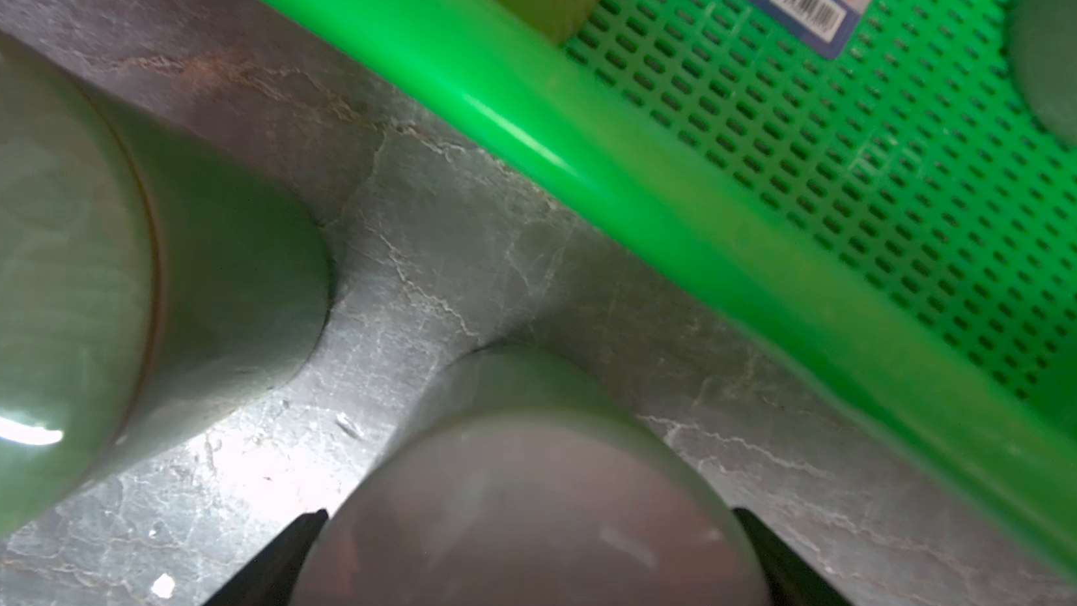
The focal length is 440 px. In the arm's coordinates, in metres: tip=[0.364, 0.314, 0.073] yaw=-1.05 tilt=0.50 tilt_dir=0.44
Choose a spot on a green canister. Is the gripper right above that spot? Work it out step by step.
Green canister: at (21, 285)
Going straight down, the gripper lands at: (518, 538)
Offset right in the picture ~ -0.070 m
Offset up in the picture ~ 0.049 m
Picture right, in the arm's axes = (cos(yaw), sin(yaw)) = (cos(-1.05), sin(-1.05)) = (0.498, -0.867)
Picture up, in the arm's axes = (-sin(yaw), cos(yaw)) = (0.867, 0.498)
Move = offset right * picture right + offset up * picture up = -0.070 * (0.498, -0.867) + 0.049 * (0.867, 0.498) = (0.008, 0.085) m
Goal = tip + move = (0.364, 0.314) + (0.008, 0.085) = (0.372, 0.399) m
Distance to move = sqrt(0.008**2 + 0.085**2) = 0.085 m
Lined up (within 0.02 m)? 0.085 >= 0.02, so no
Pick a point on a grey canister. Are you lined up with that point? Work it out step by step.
Grey canister: at (527, 548)
Going straight down, the gripper lands at: (518, 538)
Offset right in the picture ~ 0.000 m
Offset up in the picture ~ 0.015 m (measured parallel to the ground, though from here the point appears below the landing spot)
Picture right, in the arm's axes = (cos(yaw), sin(yaw)) = (cos(-1.05), sin(-1.05)) = (0.498, -0.867)
Picture up, in the arm's axes = (-sin(yaw), cos(yaw)) = (0.867, 0.498)
Move = offset right * picture right + offset up * picture up = 0.000 * (0.498, -0.867) + 0.015 * (0.867, 0.498) = (0.013, 0.007) m
Goal = tip + move = (0.364, 0.314) + (0.013, 0.007) = (0.377, 0.321) m
Distance to move = sqrt(0.013**2 + 0.007**2) = 0.015 m
Lined up (within 0.02 m)? 0.015 < 0.02, so yes
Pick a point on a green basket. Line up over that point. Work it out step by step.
Green basket: at (576, 129)
Going straight down, the gripper lands at: (518, 538)
Offset right in the picture ~ 0.005 m
Offset up in the picture ~ 0.067 m
Picture right, in the arm's axes = (cos(yaw), sin(yaw)) = (cos(-1.05), sin(-1.05)) = (0.498, -0.867)
Picture up, in the arm's axes = (-sin(yaw), cos(yaw)) = (0.867, 0.498)
Move = offset right * picture right + offset up * picture up = 0.005 * (0.498, -0.867) + 0.067 * (0.867, 0.498) = (0.061, 0.029) m
Goal = tip + move = (0.364, 0.314) + (0.061, 0.029) = (0.425, 0.343) m
Distance to move = sqrt(0.061**2 + 0.029**2) = 0.068 m
Already lined up (within 0.02 m)? 0.068 >= 0.02, so no
